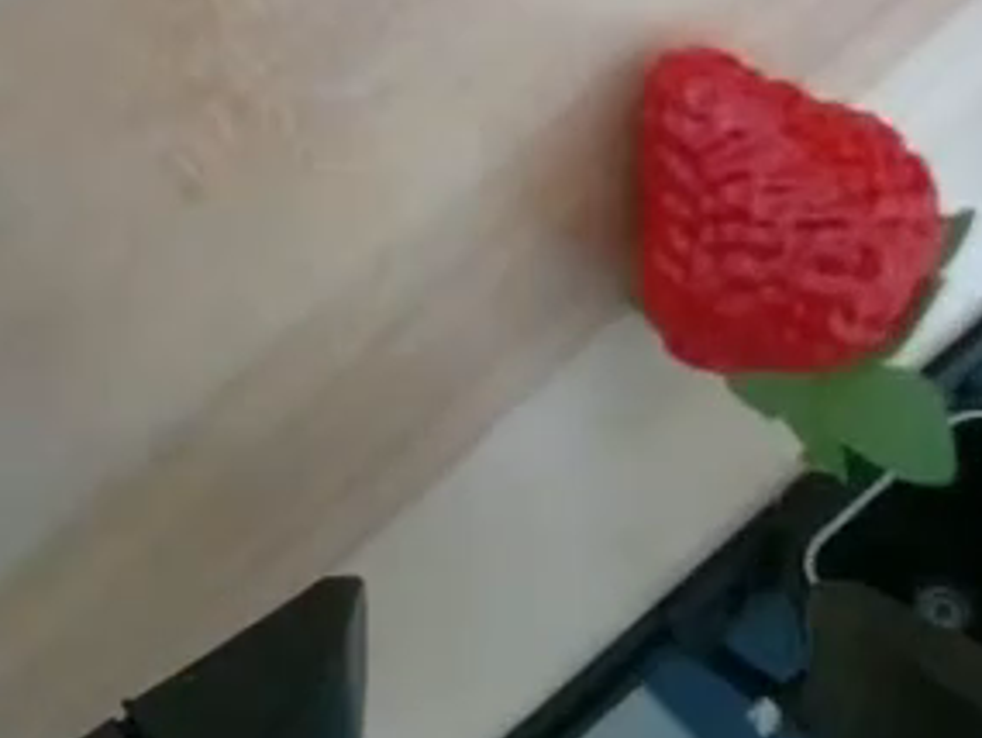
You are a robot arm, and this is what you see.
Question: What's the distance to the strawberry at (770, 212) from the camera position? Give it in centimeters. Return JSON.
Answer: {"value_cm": 11.1}

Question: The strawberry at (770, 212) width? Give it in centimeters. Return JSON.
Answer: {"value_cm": 3.2}

